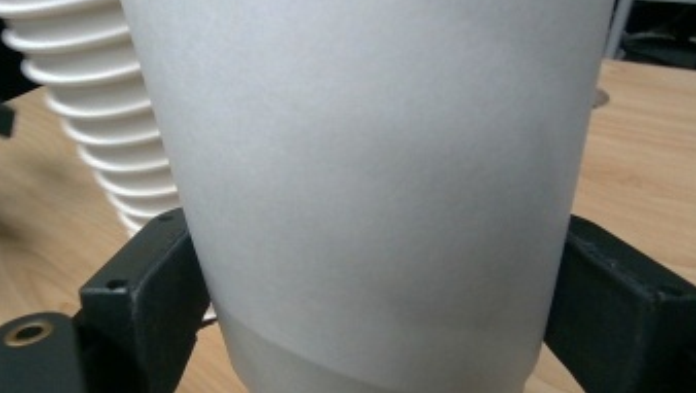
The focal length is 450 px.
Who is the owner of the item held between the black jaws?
Can't tell from the photo.
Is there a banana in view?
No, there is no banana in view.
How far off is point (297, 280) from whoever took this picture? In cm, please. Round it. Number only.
6
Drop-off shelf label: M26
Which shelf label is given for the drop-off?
The drop-off shelf label is M26.
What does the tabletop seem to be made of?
It seems to be made of wood or a wood-look laminate.
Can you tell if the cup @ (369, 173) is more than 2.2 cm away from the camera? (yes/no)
Yes
